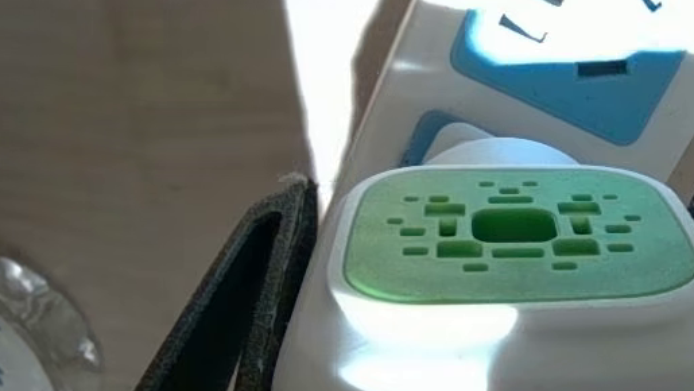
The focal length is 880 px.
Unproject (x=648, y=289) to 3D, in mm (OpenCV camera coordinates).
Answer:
(26, 8, 75)

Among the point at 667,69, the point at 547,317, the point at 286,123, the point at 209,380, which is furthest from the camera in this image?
the point at 286,123

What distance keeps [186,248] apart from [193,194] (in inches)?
0.67

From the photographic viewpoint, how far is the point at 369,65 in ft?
0.652

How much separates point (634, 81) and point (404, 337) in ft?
0.243

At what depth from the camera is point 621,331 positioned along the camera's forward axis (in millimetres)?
72

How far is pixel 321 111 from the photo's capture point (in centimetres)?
20.9

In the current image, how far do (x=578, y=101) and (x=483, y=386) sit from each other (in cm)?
7.3

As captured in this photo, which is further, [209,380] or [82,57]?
[82,57]

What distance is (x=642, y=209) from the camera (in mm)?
88

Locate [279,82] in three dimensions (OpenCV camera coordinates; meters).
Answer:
(-0.015, -0.026, 0.210)

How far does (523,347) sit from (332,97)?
0.457ft

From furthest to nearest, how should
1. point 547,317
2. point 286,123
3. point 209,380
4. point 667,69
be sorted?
point 286,123 → point 667,69 → point 209,380 → point 547,317

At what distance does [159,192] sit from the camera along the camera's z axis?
9.41 inches

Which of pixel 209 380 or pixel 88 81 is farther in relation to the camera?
pixel 88 81

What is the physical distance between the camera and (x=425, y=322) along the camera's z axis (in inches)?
2.94

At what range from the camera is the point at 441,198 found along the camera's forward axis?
9.4 cm

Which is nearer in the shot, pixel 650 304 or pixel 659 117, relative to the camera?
pixel 650 304

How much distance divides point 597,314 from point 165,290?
194 millimetres

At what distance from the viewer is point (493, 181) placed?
0.096 meters

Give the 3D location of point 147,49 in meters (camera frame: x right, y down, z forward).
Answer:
(-0.048, -0.035, 0.222)

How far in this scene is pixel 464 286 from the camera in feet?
0.256

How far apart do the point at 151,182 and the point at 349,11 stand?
7.7 cm
